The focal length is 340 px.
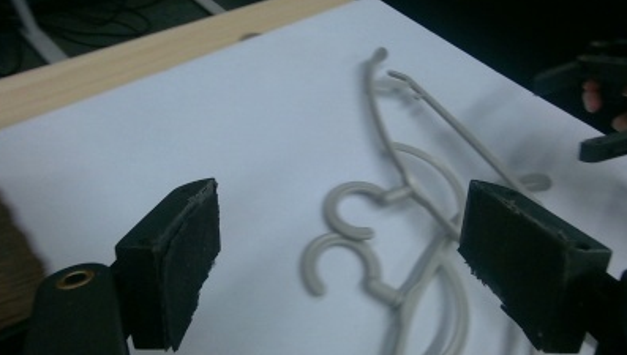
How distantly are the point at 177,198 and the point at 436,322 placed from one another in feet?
0.842

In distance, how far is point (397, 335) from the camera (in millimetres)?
258

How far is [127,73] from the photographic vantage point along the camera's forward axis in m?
0.408

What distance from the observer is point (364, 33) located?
0.528m

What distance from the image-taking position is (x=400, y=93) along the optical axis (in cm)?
45.3

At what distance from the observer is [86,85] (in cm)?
38.4

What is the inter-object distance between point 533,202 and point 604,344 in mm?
31

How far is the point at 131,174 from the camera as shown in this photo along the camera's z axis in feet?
1.006

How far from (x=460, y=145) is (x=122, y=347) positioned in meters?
0.423

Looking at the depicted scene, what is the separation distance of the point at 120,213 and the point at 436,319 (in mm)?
273

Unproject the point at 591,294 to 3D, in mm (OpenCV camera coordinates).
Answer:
(54, 23, 67)

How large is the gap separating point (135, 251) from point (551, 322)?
0.084m

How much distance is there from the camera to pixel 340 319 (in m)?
0.262

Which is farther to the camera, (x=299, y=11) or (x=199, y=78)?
(x=299, y=11)

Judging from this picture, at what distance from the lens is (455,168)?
38.7 cm

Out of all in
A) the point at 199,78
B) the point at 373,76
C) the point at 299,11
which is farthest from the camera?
the point at 299,11

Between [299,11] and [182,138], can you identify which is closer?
[182,138]

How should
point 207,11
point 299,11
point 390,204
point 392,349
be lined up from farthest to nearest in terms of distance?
1. point 207,11
2. point 299,11
3. point 390,204
4. point 392,349

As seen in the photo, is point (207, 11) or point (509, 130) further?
point (207, 11)

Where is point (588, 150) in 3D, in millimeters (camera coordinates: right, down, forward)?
(226, -22, 281)

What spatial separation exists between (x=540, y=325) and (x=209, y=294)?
230 millimetres

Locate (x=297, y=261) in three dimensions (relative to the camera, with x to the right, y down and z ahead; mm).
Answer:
(-13, 69, 285)

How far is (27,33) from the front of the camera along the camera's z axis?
1318 mm
